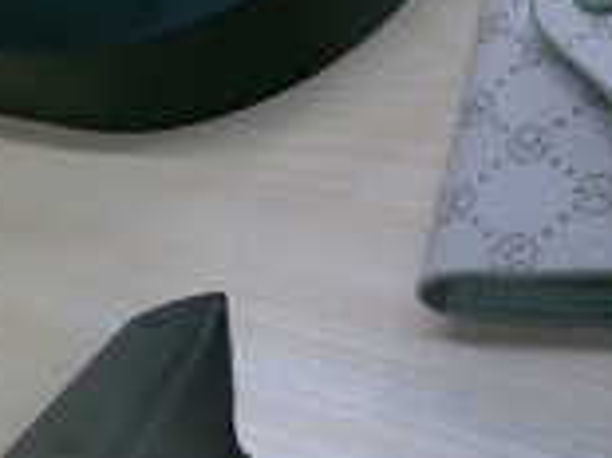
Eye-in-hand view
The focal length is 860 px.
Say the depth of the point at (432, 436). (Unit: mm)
I'd estimate 156mm.
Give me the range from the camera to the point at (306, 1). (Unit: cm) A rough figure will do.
The depth is 22cm.
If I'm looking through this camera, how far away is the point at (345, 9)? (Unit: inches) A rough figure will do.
9in from the camera.
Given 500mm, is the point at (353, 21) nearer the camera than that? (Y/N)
Y.
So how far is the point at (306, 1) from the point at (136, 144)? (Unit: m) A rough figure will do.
My estimate is 0.06m.
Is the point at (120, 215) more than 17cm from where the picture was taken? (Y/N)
Y.
